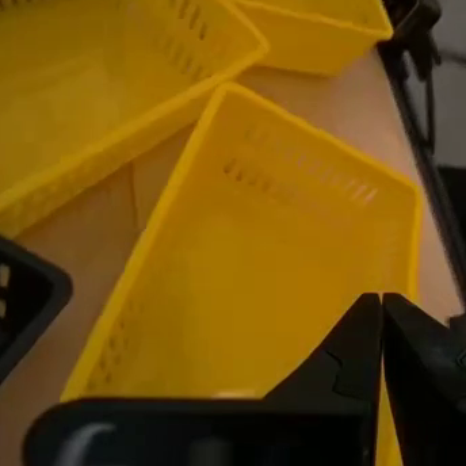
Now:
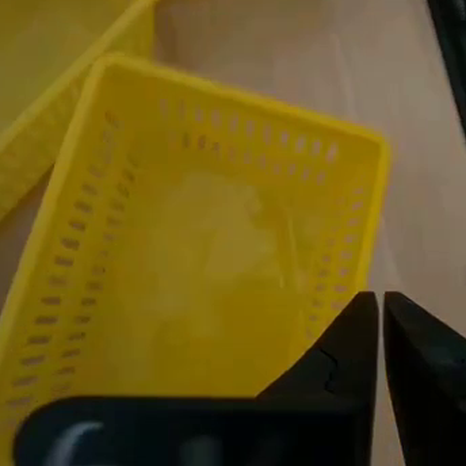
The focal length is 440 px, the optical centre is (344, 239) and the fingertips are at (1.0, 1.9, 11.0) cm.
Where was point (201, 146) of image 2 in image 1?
[260, 182]
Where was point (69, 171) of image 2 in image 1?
[186, 177]
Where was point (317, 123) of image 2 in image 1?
[371, 166]
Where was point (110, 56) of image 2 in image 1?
[233, 85]
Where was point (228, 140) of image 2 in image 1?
[288, 176]
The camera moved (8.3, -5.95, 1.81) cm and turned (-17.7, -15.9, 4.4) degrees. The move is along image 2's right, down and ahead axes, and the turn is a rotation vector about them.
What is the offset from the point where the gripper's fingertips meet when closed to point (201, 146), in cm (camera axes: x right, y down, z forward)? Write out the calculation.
Match in image 1: (260, 182)
Lens distortion: small
Corrected for the turn = (260, 182) rotated by (17.7, 15.9, -4.4) degrees = (372, 37)
Parallax in x = 372 - 201 = 171 px
Pixels from centre = 372 - 344 = 28 px
Depth = (focal length * move right - pixels from centre * move ahead) / parallax = (440 * 8.3 - 28 * 1.81) / 171 = (3652 - 50.68) / 171 = 3601.32 / 171 = 21.1 cm
Right of the camera = (x - centre x) * depth / focal length = (201 - 344) * 21.1 / 440 = -6.9 cm
Down from the camera = (y - centre y) * depth / focal length = (146 - 239) * 21.1 / 440 = -4.5 cm
Offset = (right, down, depth) - fingertips = (-6.9, -4.5, 21.1) - (1.0, 1.9, 11.0) = (-7.9, -6.4, 10.1) cm
Between the fingers? no
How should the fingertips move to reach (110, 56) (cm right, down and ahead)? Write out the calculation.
Match in image 1: (233, 85)
Lens distortion: small
Corrected for the turn = (233, 85) rotated by (17.7, 15.9, -4.4) degrees = (331, -77)
Parallax in x = 331 - 110 = 221 px
Pixels from centre = 331 - 344 = -13 px
Depth = (focal length * move right - pixels from centre * move ahead) / parallax = (440 * 8.3 - (-13) * 1.81) / 221 = (3652 - (-23.53)) / 221 = 3675.53 / 221 = 16.6 cm
Right of the camera = (x - centre x) * depth / focal length = (110 - 344) * 16.6 / 440 = -8.8 cm
Down from the camera = (y - centre y) * depth / focal length = (56 - 239) * 16.6 / 440 = -6.9 cm
Offset = (right, down, depth) - fingertips = (-8.8, -6.9, 16.6) - (1.0, 1.9, 11.0) = (-9.8, -8.8, 5.6) cm
Between the fingers? no
